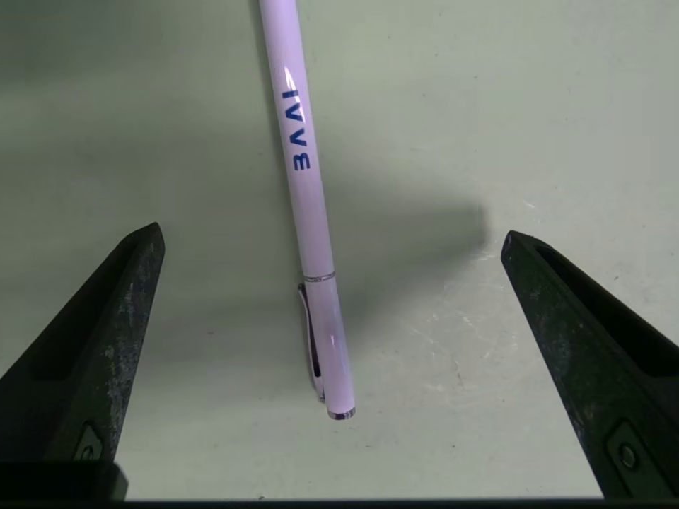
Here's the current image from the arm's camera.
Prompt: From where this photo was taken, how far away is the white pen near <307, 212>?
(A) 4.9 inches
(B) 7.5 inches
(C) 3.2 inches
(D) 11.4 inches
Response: A

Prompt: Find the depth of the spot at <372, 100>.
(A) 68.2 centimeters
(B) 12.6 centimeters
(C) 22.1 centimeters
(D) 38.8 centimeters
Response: B

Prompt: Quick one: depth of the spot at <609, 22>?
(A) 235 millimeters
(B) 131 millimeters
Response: B

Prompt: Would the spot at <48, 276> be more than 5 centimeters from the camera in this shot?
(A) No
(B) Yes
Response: B

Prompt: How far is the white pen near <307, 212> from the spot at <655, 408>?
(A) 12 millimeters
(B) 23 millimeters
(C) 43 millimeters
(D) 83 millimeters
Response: D

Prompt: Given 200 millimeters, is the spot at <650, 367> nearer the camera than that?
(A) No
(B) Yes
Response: B

